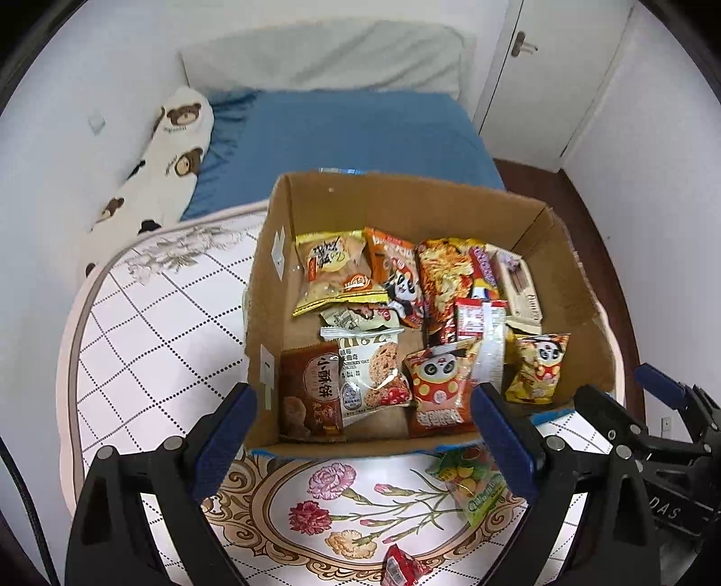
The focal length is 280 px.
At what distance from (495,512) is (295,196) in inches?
16.48

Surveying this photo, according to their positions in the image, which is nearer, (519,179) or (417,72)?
(417,72)

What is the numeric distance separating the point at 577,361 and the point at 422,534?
258 millimetres

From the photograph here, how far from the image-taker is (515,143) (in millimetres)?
1534

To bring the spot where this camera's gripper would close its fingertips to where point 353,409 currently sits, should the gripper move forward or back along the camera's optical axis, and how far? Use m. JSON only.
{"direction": "forward", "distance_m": 0.105}

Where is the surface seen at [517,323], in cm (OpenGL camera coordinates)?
(18.1, -1.9, -29.1)

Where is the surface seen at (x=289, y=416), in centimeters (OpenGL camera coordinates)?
(-6.7, -9.9, -23.2)

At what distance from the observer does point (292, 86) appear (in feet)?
3.53

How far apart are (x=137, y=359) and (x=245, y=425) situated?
0.795 ft

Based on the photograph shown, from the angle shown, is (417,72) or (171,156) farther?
(417,72)

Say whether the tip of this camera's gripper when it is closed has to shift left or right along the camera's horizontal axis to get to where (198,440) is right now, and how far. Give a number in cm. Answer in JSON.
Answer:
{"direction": "left", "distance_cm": 5.1}

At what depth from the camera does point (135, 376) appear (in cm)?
22.0

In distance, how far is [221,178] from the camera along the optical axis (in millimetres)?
840

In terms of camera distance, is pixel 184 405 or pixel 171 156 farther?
pixel 171 156

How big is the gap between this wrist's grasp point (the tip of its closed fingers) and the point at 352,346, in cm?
12.3

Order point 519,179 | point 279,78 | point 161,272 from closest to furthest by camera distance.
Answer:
point 161,272 < point 279,78 < point 519,179

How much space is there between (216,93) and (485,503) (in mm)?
1803

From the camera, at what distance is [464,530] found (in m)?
0.22

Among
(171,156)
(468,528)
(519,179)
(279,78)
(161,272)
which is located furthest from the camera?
(519,179)

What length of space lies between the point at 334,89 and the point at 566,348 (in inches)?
60.17

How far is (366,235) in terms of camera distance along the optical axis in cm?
31.4

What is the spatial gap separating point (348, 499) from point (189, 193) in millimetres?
1031

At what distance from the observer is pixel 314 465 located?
0.23 metres

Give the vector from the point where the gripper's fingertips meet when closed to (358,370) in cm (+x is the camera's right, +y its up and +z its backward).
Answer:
(-0.4, -2.2, -11.2)

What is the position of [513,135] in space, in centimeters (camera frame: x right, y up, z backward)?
(106.2, 121.3, -147.9)

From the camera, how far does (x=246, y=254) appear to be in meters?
0.31

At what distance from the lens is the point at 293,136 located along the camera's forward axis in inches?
36.69
